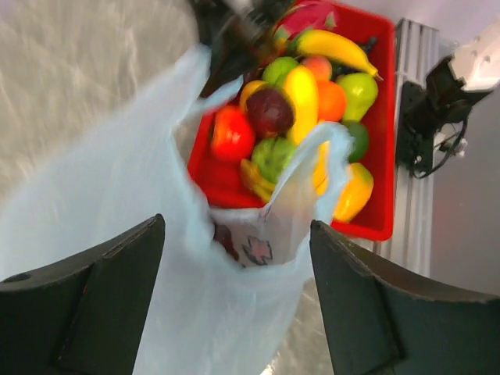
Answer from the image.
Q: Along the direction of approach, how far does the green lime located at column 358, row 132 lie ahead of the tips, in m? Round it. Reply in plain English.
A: Along the tool axis, the green lime located at column 358, row 132 sits beyond the tool tip by 0.30 meters.
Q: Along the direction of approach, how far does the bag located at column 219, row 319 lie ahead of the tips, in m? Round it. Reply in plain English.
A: Along the tool axis, the bag located at column 219, row 319 sits beyond the tool tip by 0.04 meters.
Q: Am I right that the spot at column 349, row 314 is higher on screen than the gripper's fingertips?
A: No.
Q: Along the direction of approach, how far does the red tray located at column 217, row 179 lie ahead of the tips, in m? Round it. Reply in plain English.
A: Along the tool axis, the red tray located at column 217, row 179 sits beyond the tool tip by 0.23 meters.
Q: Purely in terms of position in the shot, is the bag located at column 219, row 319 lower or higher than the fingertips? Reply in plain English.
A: In the shot, the bag located at column 219, row 319 appears lower than the fingertips.
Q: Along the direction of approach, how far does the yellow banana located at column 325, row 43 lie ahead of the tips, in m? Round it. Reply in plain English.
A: Along the tool axis, the yellow banana located at column 325, row 43 sits beyond the tool tip by 0.41 meters.
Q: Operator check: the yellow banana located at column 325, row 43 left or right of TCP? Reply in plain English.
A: Relative to the end effector, the yellow banana located at column 325, row 43 falls on the right.
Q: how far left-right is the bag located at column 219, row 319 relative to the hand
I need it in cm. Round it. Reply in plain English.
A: The side offset from the fingertips to the bag located at column 219, row 319 works out to 3 centimeters left.
